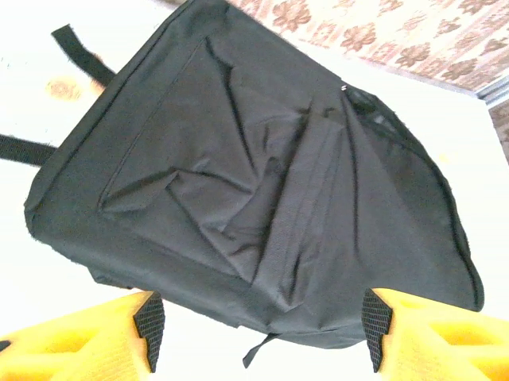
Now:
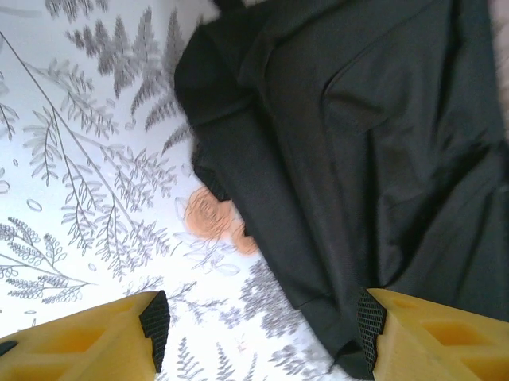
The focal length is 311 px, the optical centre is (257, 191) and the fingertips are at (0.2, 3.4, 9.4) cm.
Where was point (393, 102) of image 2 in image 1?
[179, 158]
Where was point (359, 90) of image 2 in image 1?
[142, 175]
